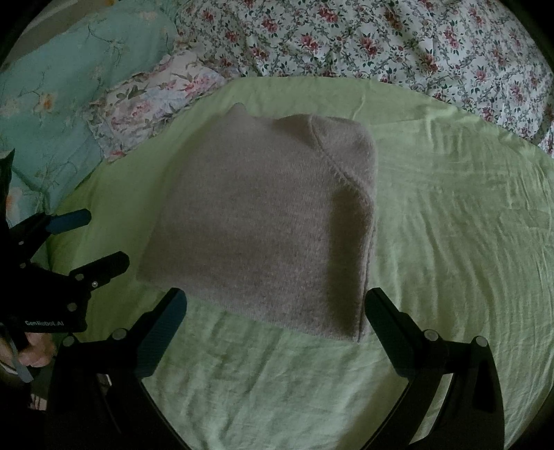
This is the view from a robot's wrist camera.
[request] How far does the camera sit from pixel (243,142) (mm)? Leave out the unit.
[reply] 236
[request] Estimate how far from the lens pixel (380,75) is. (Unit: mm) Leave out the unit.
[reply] 356
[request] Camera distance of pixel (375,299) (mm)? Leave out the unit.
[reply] 94
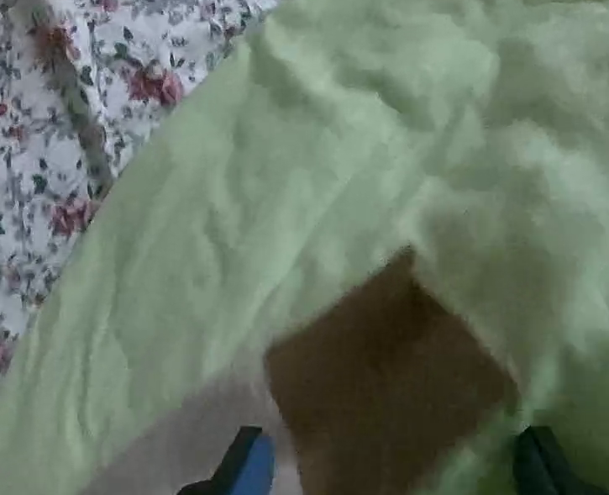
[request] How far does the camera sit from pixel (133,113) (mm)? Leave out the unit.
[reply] 371
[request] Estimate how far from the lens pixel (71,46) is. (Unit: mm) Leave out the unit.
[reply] 363
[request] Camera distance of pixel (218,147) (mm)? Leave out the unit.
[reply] 241
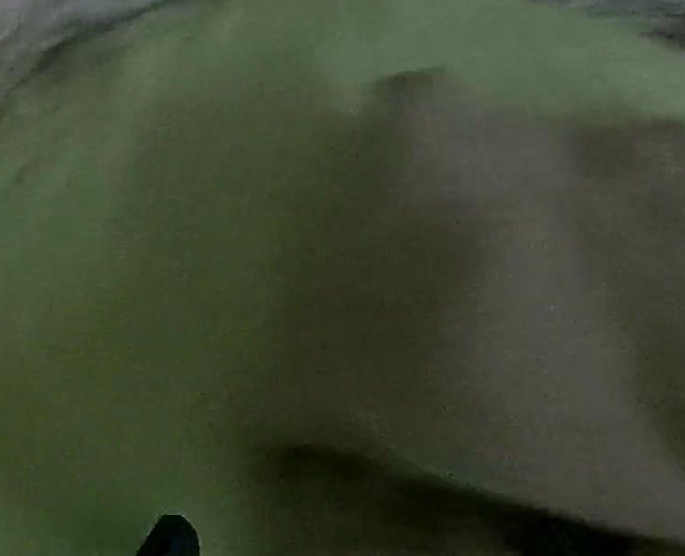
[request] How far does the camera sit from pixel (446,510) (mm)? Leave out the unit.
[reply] 136
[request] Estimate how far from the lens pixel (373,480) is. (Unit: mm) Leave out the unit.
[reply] 141
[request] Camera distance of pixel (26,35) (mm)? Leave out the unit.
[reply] 244
